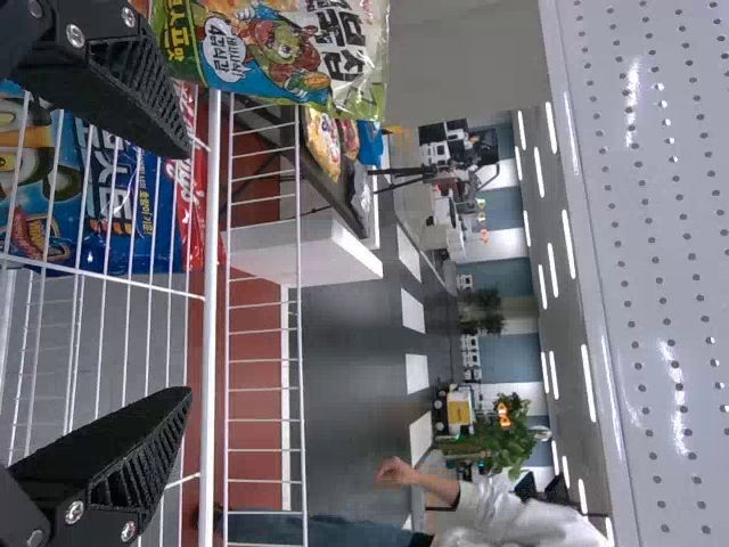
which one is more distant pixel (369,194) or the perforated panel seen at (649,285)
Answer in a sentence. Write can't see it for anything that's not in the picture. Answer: It would be pixel (369,194).
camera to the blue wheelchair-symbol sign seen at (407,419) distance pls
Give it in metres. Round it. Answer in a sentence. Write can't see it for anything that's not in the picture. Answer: can't see it
